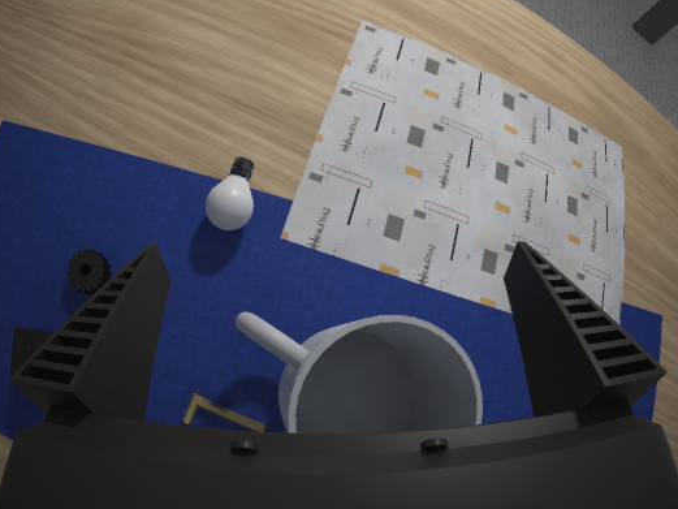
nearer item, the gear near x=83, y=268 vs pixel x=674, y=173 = The gear near x=83, y=268.
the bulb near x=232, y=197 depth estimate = 22.9 centimetres.
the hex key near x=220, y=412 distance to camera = 22.3 centimetres.
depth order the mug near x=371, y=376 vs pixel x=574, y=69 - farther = Pixel x=574, y=69.
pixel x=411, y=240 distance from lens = 27.7 centimetres.
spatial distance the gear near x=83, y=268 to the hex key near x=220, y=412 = 12.3 centimetres.
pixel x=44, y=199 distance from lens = 23.2 centimetres.
